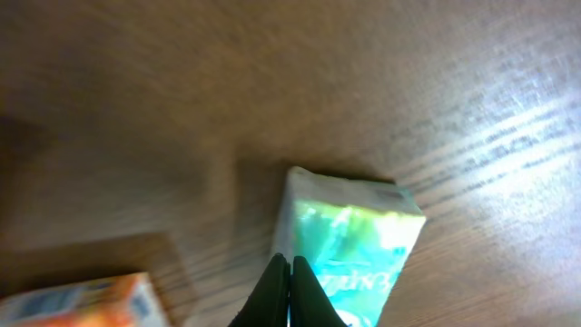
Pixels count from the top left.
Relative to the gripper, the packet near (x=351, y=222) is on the right.
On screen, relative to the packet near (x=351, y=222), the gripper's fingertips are lower.
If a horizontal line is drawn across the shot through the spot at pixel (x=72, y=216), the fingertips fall below it.
